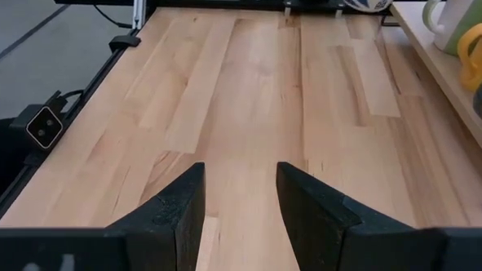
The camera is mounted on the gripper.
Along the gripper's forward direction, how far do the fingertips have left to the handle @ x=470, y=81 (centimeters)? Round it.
about 23cm
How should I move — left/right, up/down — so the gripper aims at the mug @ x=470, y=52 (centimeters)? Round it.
30cm right, then 3cm up
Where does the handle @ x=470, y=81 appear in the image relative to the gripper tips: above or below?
above
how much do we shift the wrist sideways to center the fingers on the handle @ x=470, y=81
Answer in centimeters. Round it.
30cm right
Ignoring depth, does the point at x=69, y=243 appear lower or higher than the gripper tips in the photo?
lower
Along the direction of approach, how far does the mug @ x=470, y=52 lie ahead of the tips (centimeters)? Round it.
about 24cm
